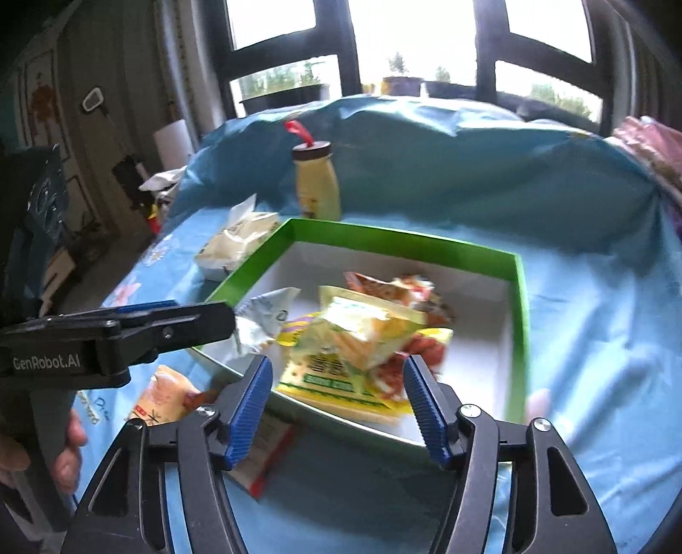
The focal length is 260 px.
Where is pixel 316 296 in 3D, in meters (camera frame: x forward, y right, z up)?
(0.311, -0.026, -0.006)

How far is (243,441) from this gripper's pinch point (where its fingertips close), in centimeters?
6.6

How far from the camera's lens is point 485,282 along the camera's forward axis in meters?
0.25

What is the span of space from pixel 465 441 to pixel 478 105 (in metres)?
0.62

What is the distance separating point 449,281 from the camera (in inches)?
10.89

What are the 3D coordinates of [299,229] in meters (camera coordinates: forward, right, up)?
(0.322, -0.049, 0.077)

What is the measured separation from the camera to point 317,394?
0.20 metres

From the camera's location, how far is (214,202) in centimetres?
59.2

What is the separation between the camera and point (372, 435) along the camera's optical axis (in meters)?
0.13

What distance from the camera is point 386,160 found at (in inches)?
16.84

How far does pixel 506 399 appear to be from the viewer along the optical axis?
6.18 inches

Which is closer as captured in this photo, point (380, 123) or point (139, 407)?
point (139, 407)

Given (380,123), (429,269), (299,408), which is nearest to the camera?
(299,408)

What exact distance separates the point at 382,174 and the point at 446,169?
0.375ft

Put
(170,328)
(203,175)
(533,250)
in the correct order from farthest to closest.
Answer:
(203,175) → (533,250) → (170,328)

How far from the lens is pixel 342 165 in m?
0.46

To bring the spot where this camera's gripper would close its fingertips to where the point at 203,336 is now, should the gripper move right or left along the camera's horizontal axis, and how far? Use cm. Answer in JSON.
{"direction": "left", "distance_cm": 6.1}

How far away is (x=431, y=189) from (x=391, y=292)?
28.0 cm

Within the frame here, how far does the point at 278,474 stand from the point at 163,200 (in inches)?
29.45

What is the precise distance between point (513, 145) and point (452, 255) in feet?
0.97

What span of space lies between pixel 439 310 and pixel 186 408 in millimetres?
256

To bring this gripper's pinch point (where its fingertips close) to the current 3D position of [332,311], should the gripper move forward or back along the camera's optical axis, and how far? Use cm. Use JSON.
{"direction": "forward", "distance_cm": 6.0}

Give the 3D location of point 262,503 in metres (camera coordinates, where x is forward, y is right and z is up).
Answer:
(0.149, -0.059, -0.164)

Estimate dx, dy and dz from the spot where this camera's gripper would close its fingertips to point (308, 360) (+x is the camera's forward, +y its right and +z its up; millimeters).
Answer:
(90, -27, -22)

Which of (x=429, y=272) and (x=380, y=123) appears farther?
(x=380, y=123)

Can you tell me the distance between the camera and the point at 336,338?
177 millimetres

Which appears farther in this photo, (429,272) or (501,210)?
(501,210)
